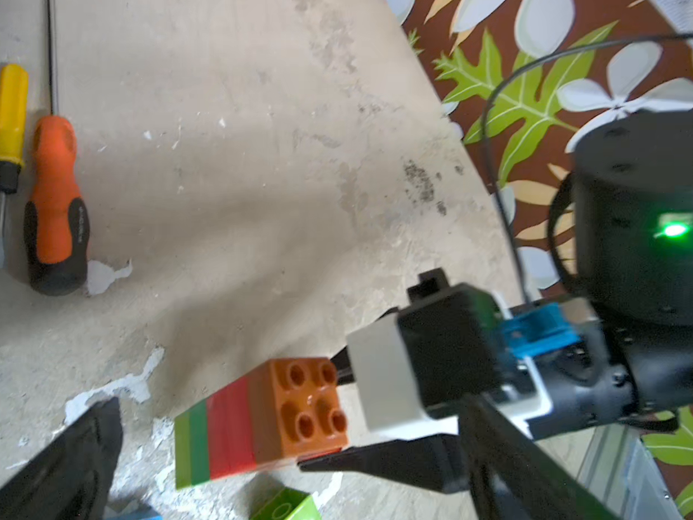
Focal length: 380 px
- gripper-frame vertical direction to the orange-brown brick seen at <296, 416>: down
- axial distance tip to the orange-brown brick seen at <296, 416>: 0.028 m
